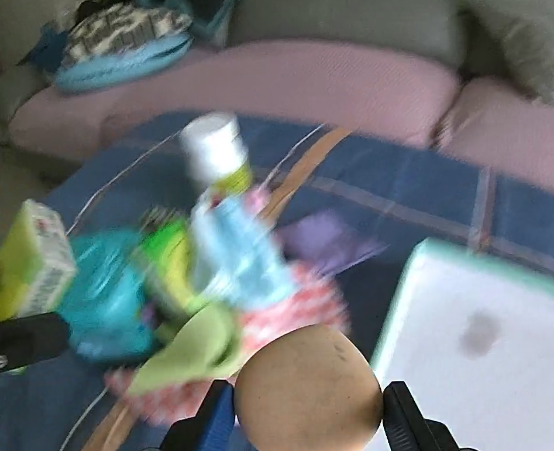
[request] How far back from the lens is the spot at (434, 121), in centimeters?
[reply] 58.8
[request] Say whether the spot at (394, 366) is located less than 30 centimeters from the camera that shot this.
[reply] Yep.
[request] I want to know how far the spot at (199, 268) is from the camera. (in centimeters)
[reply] 22.3
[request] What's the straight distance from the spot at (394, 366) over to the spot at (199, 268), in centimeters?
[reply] 14.9
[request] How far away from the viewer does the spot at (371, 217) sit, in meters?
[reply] 0.345
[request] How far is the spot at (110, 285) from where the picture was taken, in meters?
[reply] 0.216
